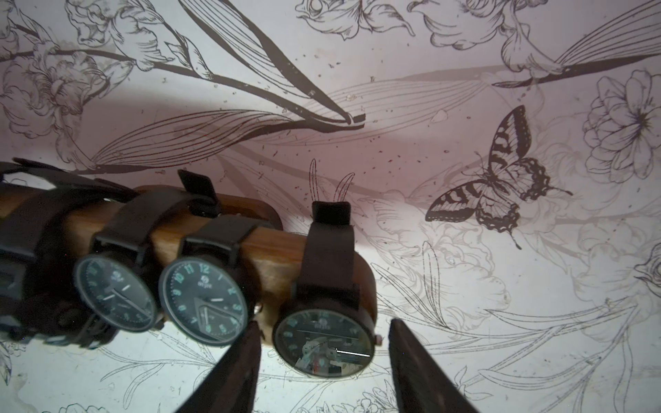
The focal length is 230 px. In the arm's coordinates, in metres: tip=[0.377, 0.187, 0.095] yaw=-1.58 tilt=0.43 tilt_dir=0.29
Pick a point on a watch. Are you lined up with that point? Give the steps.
Watch: at (323, 343)
Where the gripper would land: (326, 335)
Offset right in the picture ≈ 0.000 m
Offset up in the picture ≈ -0.001 m
Picture right, in the arm's axes = (cos(yaw), sin(yaw)) = (cos(-1.58), sin(-1.58)) = (-0.009, -1.000)
Picture up, in the arm's axes = (-sin(yaw), cos(yaw)) = (1.000, -0.009)
Move = offset right * picture right + offset up * picture up = 0.000 * (-0.009, -1.000) + (-0.001) * (1.000, -0.009) = (-0.001, 0.000) m
New position = tip + move = (0.377, 0.187) + (-0.001, 0.000) = (0.376, 0.187) m
Distance to move = sqrt((-0.001)^2 + 0.000^2) = 0.001 m
Lined up (within 0.02 m)? 0.001 < 0.02, so yes
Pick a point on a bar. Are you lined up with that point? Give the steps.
Bar: at (271, 250)
Where the gripper would land: (326, 335)
Offset right in the picture ≈ -0.021 m
Offset up in the picture ≈ 0.033 m
Picture right, in the arm's axes = (cos(yaw), sin(yaw)) = (cos(-1.58), sin(-1.58)) = (-0.009, -1.000)
Picture up, in the arm's axes = (-sin(yaw), cos(yaw)) = (1.000, -0.009)
Move = offset right * picture right + offset up * picture up = -0.021 * (-0.009, -1.000) + 0.033 * (1.000, -0.009) = (0.033, 0.021) m
New position = tip + move = (0.377, 0.187) + (0.033, 0.021) = (0.410, 0.208) m
Distance to move = sqrt(0.033^2 + 0.021^2) = 0.039 m
Lined up (within 0.02 m)? 0.039 >= 0.02, so no
